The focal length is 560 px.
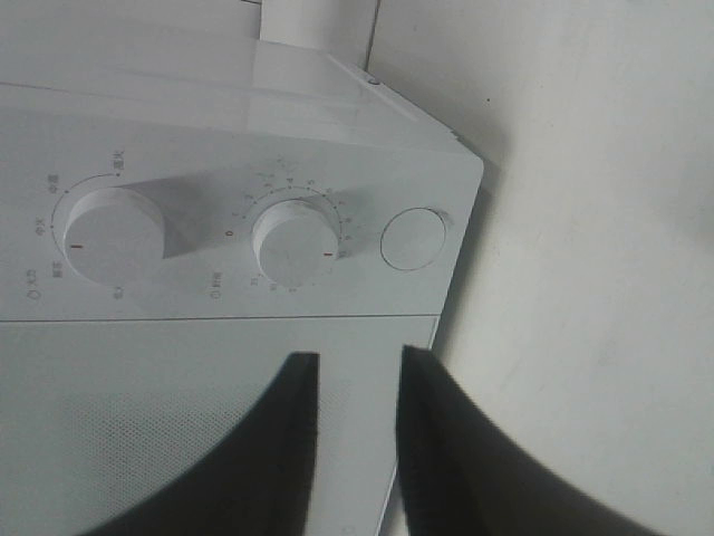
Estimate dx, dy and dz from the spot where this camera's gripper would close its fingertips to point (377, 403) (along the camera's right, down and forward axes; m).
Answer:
(0.012, 0.062, 0.209)

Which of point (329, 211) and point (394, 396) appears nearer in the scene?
point (329, 211)

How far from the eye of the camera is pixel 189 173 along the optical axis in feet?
0.767

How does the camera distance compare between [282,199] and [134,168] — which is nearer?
[134,168]

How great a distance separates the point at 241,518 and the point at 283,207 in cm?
18.5

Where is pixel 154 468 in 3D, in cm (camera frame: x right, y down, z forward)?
(-10.9, 11.9, 30.2)

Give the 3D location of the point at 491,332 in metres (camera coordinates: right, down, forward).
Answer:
(0.071, 0.045, 0.292)

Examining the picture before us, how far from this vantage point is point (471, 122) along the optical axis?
32.3cm

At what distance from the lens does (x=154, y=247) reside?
0.227m

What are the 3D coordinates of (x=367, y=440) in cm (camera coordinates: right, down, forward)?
(0.7, 11.9, 34.1)

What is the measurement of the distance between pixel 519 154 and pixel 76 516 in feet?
0.979

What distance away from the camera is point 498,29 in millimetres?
304

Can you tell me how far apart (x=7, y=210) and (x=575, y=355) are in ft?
0.778

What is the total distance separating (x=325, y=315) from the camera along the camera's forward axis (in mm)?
288

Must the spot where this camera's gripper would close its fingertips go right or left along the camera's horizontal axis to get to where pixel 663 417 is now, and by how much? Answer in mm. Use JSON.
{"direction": "right", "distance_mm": 106}

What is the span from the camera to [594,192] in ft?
0.755

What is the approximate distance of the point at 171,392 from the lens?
28.3 cm

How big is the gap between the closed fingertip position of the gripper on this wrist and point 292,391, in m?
0.024

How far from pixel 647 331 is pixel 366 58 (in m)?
0.363

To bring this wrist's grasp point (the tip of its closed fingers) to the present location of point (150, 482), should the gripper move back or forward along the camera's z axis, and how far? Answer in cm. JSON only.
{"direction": "back", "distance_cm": 5.0}

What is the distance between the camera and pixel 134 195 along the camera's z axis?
0.227 meters

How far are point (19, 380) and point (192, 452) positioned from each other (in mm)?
224

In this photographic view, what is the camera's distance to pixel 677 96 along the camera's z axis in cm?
19.6

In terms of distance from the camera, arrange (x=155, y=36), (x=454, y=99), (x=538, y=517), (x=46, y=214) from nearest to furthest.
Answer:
1. (x=538, y=517)
2. (x=46, y=214)
3. (x=454, y=99)
4. (x=155, y=36)

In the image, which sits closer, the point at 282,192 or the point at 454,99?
the point at 282,192

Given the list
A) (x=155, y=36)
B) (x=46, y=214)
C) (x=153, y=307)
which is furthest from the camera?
(x=155, y=36)

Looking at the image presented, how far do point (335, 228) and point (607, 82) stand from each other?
0.131 meters
